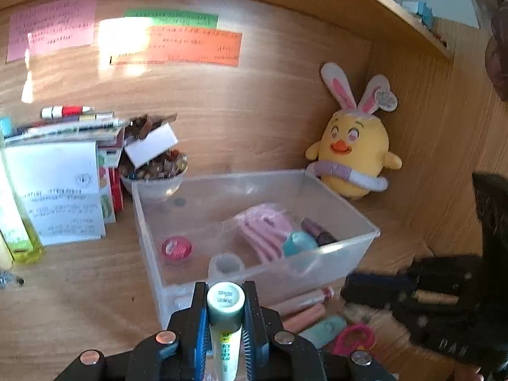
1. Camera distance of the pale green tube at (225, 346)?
119 mm.
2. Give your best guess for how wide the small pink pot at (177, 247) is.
36 mm.
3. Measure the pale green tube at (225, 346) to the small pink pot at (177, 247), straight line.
179 mm.
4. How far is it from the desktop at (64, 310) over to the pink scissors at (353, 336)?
302 mm.
